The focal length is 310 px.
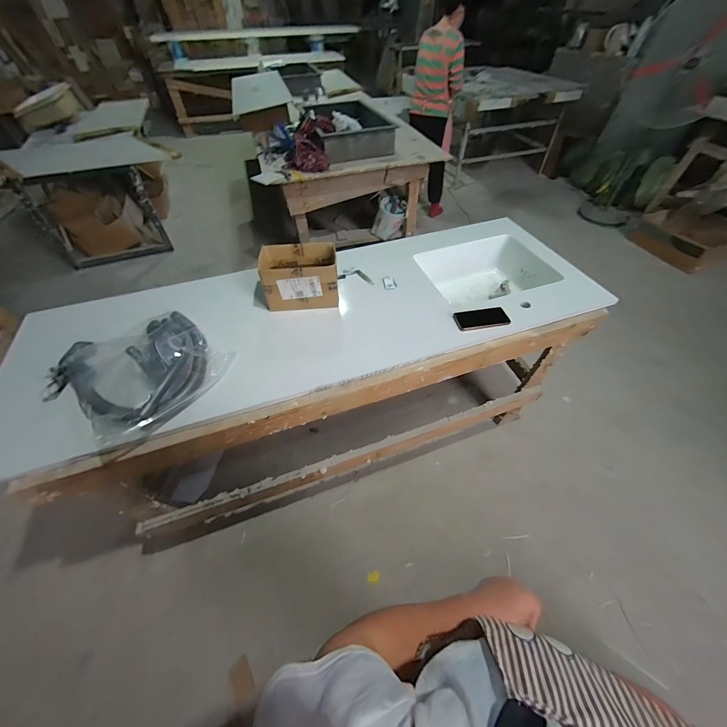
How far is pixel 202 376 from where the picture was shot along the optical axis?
819mm

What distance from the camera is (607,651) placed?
3.598ft

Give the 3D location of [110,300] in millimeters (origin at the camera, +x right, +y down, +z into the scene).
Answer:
(-850, -213, 1038)

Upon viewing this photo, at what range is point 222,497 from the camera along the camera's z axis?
42.75 inches

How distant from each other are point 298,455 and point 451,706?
1417mm

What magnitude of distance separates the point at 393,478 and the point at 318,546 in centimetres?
43.1

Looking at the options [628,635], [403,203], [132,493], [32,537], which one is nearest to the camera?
[132,493]

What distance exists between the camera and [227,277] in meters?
1.168

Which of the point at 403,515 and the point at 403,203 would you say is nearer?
the point at 403,515

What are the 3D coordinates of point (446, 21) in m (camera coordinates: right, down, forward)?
(0.522, -2.142, 1.938)

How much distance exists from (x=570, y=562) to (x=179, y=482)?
164.4 centimetres

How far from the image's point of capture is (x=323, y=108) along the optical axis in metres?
2.090

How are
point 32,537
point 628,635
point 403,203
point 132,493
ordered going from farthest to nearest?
point 403,203 > point 32,537 > point 628,635 > point 132,493

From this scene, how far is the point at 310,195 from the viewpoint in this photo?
194.2 cm

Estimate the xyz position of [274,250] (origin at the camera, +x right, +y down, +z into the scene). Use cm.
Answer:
(-28.4, -35.9, 98.3)

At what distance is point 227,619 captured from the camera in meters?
1.205

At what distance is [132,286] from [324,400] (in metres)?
2.261

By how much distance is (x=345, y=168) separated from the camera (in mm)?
1901

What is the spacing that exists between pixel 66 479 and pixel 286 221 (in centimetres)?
223.4

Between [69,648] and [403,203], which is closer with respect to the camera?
[69,648]

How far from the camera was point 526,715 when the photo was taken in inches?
8.00

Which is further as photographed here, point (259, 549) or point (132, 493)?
point (259, 549)

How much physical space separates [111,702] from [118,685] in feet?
0.142
